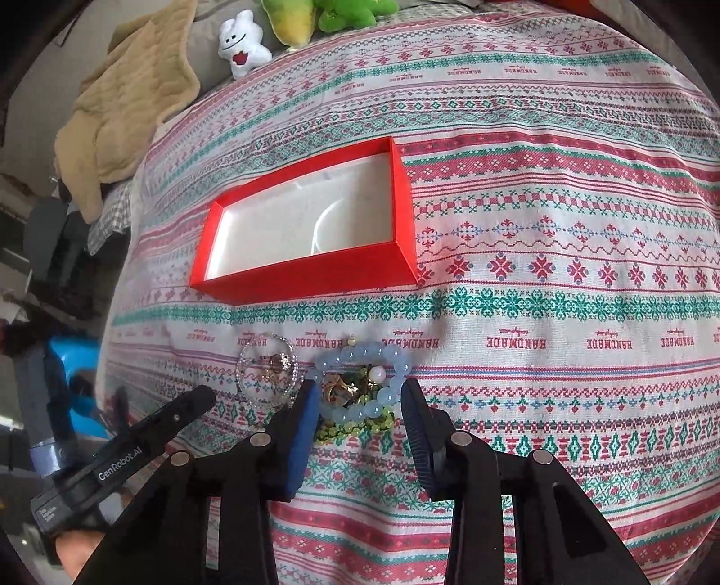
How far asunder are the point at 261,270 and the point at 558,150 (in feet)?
0.829

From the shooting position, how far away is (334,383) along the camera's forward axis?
187mm

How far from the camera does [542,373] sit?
14.2 cm

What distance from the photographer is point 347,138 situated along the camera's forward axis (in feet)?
0.756

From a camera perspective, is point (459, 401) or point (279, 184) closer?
point (459, 401)

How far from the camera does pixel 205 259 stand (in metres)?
0.216

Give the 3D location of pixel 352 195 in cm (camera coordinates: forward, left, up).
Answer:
(17.9, 0.6, 8.3)

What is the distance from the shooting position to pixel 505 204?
0.557 ft

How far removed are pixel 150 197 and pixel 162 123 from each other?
0.201 m

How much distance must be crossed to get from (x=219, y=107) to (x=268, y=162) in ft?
0.838

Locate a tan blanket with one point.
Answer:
(131, 104)

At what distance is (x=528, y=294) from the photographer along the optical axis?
15.3cm

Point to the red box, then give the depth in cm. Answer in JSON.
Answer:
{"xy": [311, 274], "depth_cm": 17.7}

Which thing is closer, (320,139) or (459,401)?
(459,401)

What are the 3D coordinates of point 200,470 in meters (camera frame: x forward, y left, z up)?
(0.064, 0.049, -0.047)

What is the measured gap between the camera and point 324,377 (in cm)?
19.5

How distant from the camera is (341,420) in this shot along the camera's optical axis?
17.3cm

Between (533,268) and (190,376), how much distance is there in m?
0.316

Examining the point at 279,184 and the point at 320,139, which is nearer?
the point at 279,184

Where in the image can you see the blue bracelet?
(360, 383)
